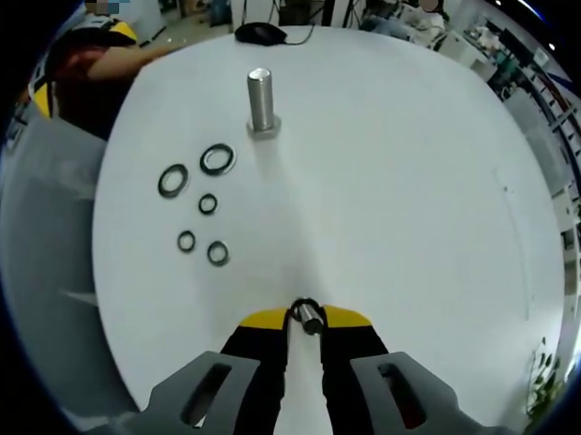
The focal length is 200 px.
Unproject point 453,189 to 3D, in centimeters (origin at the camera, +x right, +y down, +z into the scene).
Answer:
(18.9, -3.3, 17.3)

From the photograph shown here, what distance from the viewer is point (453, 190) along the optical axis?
17.2 cm

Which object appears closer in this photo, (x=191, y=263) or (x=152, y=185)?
(x=191, y=263)

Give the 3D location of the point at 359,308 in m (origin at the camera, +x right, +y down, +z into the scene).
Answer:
(0.053, 0.071, 0.135)

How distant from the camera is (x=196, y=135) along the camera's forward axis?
18.2 centimetres

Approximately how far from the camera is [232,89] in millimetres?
207

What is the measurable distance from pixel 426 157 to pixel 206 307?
10.48 inches

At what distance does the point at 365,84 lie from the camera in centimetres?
22.0

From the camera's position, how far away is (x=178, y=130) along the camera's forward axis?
185mm

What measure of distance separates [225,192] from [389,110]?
8.57 inches

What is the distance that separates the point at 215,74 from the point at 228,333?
31.7 cm

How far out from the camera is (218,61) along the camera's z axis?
235 mm

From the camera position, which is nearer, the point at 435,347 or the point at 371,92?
the point at 435,347

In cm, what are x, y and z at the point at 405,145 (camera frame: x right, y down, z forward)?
(12.7, -8.1, 18.6)

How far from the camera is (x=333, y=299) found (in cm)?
13.8

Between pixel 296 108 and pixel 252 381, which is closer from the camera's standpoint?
pixel 252 381

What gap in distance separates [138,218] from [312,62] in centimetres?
30.7

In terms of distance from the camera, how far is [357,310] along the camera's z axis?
13.5 centimetres

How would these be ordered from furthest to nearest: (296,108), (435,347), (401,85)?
(401,85) > (296,108) > (435,347)

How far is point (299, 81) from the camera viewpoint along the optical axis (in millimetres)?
214

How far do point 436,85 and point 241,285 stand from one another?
473mm

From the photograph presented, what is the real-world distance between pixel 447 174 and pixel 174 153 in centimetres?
30.7

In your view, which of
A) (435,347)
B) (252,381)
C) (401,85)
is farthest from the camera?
(401,85)
